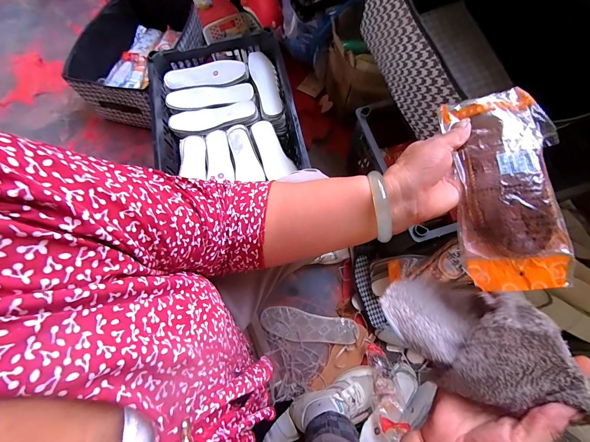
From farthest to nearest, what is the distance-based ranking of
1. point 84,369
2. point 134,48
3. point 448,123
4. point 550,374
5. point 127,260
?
1. point 134,48
2. point 448,123
3. point 550,374
4. point 127,260
5. point 84,369

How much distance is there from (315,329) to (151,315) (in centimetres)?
61.5

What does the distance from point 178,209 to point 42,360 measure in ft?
0.44

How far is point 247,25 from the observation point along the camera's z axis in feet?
3.34

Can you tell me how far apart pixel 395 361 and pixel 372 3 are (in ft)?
2.79

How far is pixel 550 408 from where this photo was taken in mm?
215

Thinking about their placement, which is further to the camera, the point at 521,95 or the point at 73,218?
the point at 521,95

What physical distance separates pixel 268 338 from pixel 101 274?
637 millimetres

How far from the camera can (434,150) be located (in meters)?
0.26

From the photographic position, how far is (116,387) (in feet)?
0.53

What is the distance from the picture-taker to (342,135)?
875 millimetres

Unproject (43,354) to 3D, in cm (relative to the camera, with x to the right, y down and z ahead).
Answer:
(-12.6, 6.7, 13.5)

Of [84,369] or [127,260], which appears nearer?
[84,369]

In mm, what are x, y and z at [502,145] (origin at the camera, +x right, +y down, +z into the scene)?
(205, -74, 266)

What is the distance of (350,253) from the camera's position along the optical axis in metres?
0.75

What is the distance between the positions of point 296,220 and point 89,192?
0.563 feet

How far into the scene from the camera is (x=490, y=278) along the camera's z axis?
262 millimetres

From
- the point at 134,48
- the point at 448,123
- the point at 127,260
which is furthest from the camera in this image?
the point at 134,48

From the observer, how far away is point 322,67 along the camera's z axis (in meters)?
0.85

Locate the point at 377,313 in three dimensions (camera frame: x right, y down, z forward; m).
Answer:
(0.226, 0.253, 0.735)

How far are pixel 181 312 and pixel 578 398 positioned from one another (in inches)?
12.53

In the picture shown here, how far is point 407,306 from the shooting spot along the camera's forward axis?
10.66 inches

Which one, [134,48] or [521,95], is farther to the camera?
[134,48]
